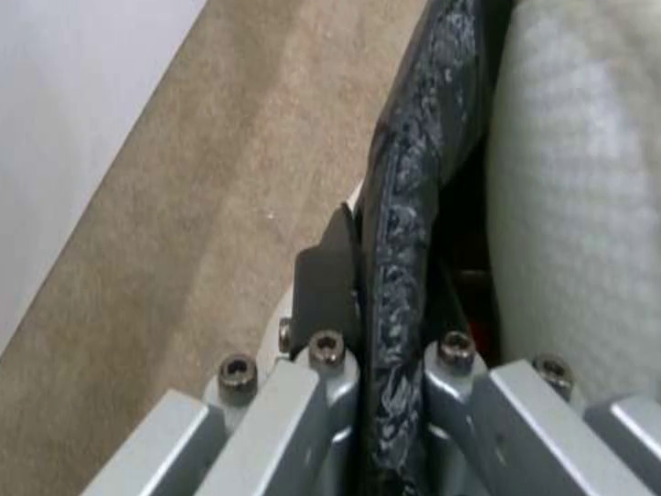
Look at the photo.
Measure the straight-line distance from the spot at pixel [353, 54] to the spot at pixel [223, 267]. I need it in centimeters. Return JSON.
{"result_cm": 42.2}
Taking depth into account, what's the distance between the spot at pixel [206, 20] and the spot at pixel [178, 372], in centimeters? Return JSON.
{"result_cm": 44.3}
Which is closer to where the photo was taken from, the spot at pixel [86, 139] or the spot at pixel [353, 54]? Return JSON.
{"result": "spot at pixel [86, 139]"}
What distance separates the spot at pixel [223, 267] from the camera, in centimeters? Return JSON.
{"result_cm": 57.3}
